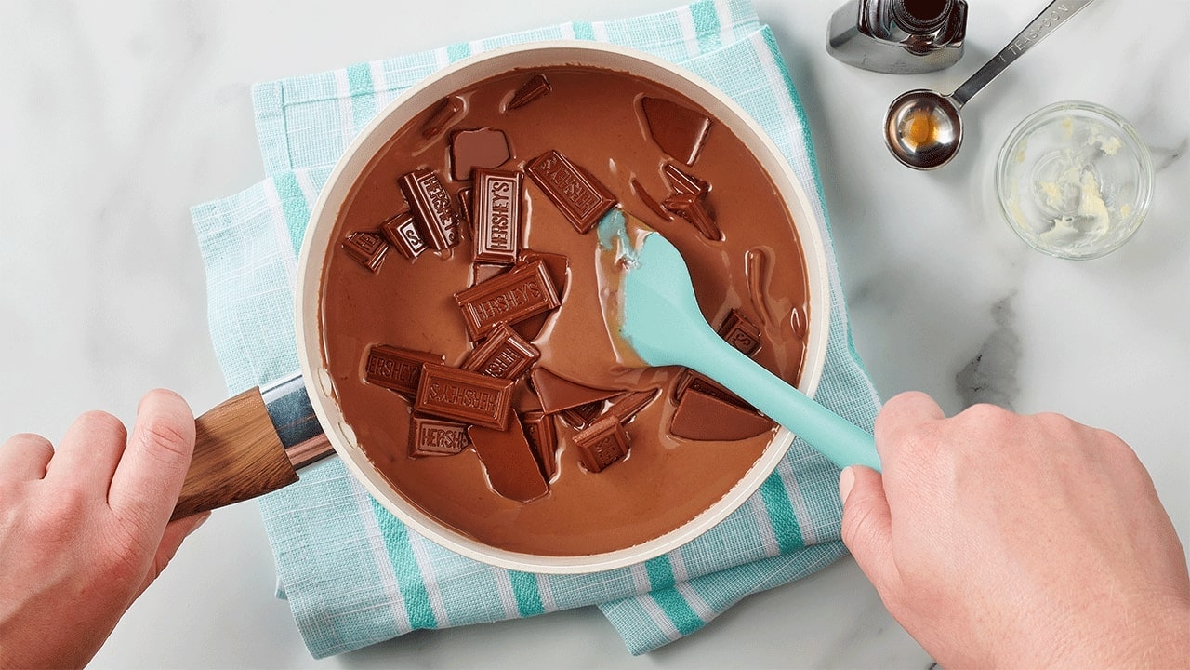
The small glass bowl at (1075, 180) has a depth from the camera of 21 in.
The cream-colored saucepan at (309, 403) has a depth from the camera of 16 in.
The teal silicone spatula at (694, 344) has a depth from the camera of 16 in.
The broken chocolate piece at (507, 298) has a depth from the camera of 16 in.
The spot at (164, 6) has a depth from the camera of 21 in.
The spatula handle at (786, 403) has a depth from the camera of 15 in.
